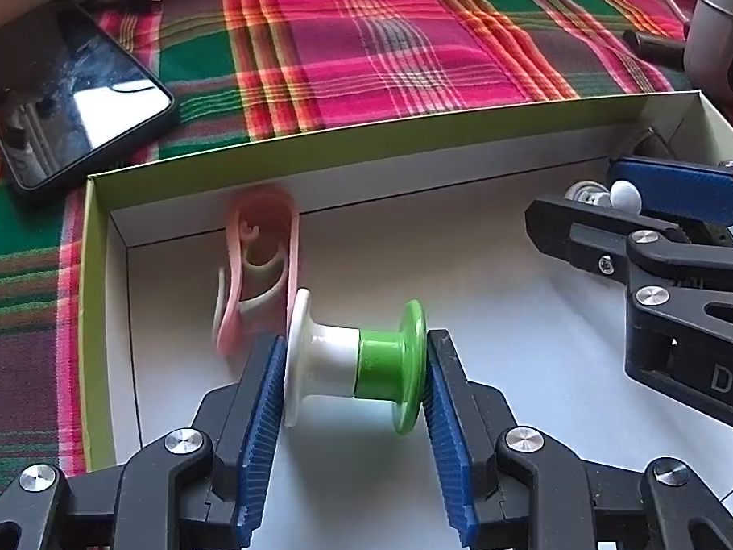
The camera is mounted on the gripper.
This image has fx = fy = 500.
Looking from the bottom of the picture upward, is the black phone seen later than the pink clip? -> yes
Which way would a fan aimed from the black phone at the pink clip push the air, right or left as seen by the camera? -> right
To increase the gap between the black phone and the pink clip by moving only the black phone, do I sweep it right or left in the image? -> left
